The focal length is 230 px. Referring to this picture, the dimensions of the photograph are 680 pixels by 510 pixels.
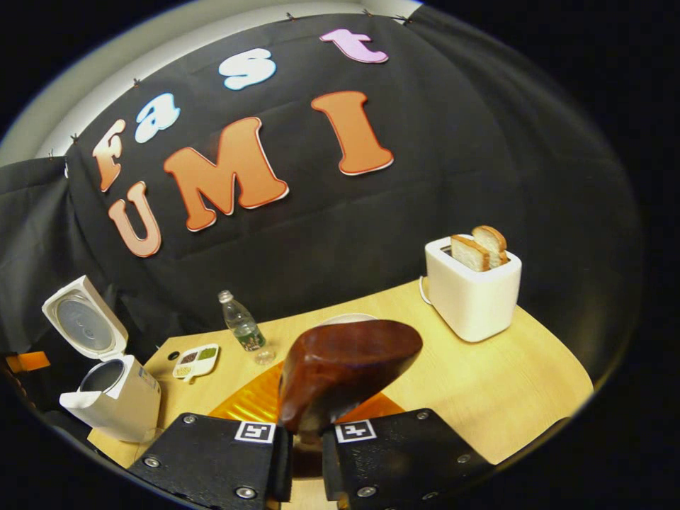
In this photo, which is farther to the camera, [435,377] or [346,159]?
[346,159]

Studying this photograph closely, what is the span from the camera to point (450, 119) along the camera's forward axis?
0.556 m

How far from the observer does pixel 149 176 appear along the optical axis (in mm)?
576

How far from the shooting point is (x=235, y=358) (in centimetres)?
53.4

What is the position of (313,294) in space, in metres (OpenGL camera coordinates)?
(-0.086, -0.148, -0.742)

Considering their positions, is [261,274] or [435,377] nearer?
[435,377]

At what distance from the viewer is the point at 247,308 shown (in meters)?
0.766

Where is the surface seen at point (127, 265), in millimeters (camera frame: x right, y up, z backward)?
(-979, -52, -714)

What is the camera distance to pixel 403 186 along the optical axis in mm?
633

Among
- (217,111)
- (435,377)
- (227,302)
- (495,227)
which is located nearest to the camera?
(435,377)

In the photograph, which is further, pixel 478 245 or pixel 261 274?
pixel 261 274

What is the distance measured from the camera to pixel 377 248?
0.692 metres

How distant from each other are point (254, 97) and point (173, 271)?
79.0 cm

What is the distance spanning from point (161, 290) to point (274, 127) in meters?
0.870

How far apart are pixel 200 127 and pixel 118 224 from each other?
1.995 ft

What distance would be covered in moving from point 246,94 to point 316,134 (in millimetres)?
298

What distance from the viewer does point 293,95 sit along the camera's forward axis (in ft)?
1.753

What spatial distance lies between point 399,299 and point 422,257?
18.6 cm

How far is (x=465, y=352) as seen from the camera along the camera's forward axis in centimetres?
34.7

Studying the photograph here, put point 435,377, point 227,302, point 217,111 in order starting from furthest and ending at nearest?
point 217,111
point 227,302
point 435,377

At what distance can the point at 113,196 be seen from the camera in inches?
22.97

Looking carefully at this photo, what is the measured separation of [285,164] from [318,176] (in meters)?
0.105

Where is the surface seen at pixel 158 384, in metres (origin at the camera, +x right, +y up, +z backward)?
(-0.477, -0.411, -0.374)
